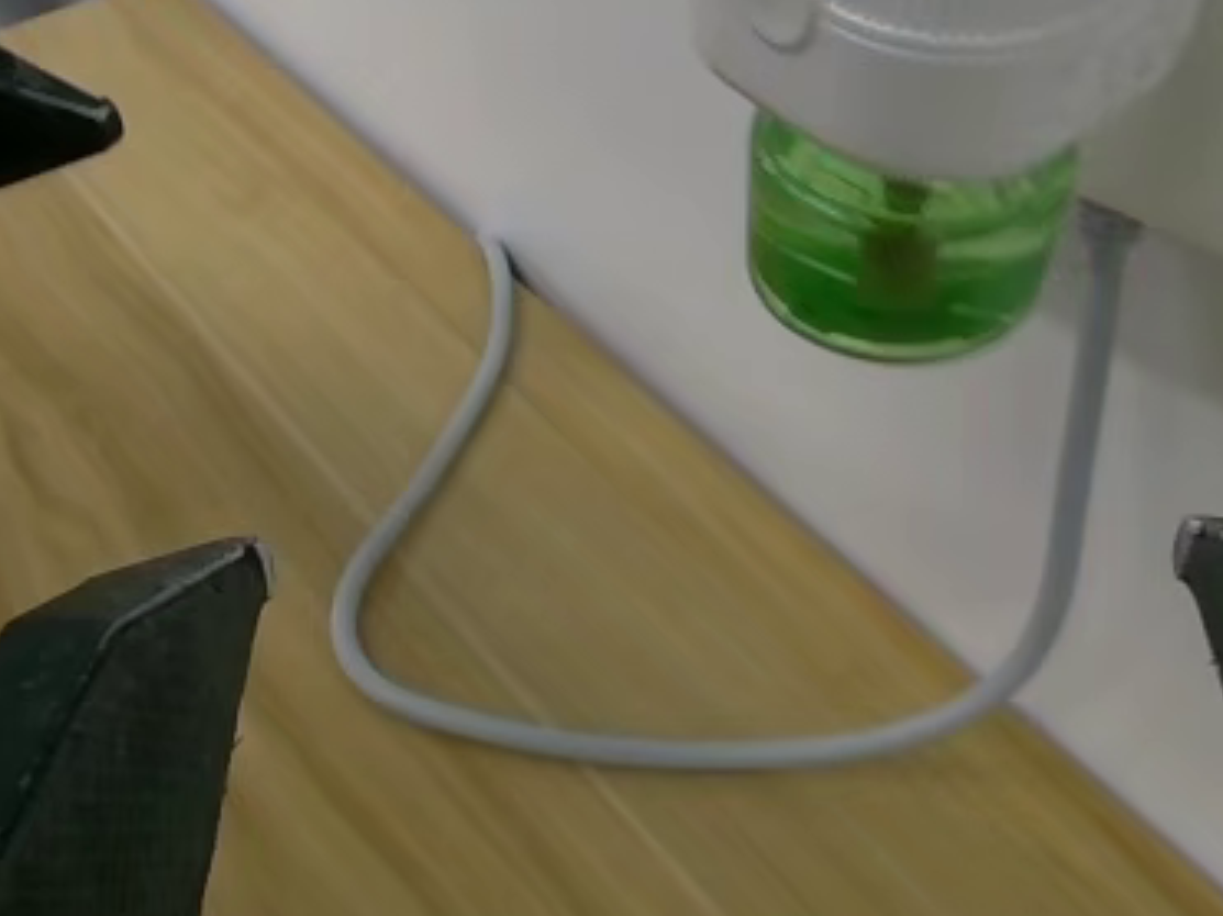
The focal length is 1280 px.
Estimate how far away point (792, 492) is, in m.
0.390
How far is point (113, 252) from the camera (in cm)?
48.3
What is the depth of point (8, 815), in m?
0.064
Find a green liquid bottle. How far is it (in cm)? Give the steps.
Location: (878, 265)
Endpoints: (754, 228), (1046, 263)
Size in pixels = √((1046 − 754)² + (263 − 228)²) = 294 px
Physical size ≈ 4.1 cm
Distance = focal length × physical size ÷ size in pixels = 1280 × 4.1 ÷ 294 = 17.9 cm
